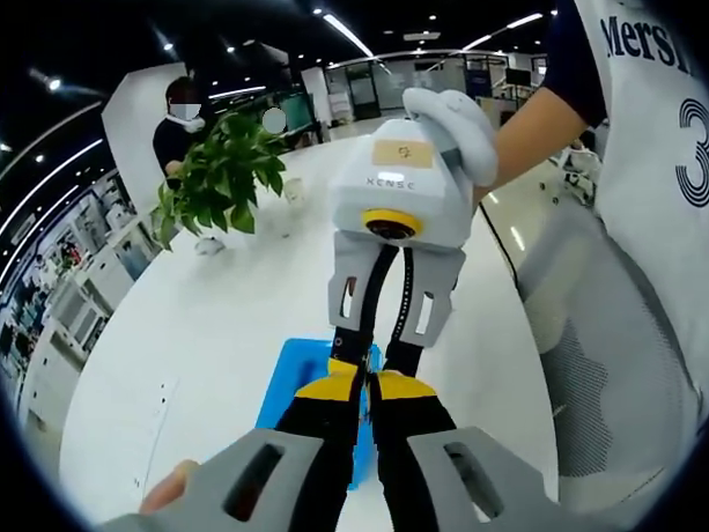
Question: Please determine whether the surface at column 308, row 437 is closer to the camera than the surface at column 398, row 248.
Answer: Yep

Question: What's the camera depth reading for the surface at column 515, row 286? I need it in centimetres. Leave out the unit.
Answer: 33.7

Question: Give me the range from the camera to the surface at column 202, row 178. I need it in centimetres. Leave out the unit.
Answer: 43.5

Question: What is the distance between the surface at column 428, row 346 and the surface at column 494, row 123, measured point to point? I need it in centimetres. Leave out the unit.
Answer: 537.2

Question: Tell me how far into the scene the surface at column 223, row 95 sits, measured from the camera. I need it in centimetres. Leave out the unit.
Answer: 375.8

Question: How far is the surface at column 494, row 123 from me, looking through this camera? I need it in centimetres. Leave out the unit.
Answer: 370.3

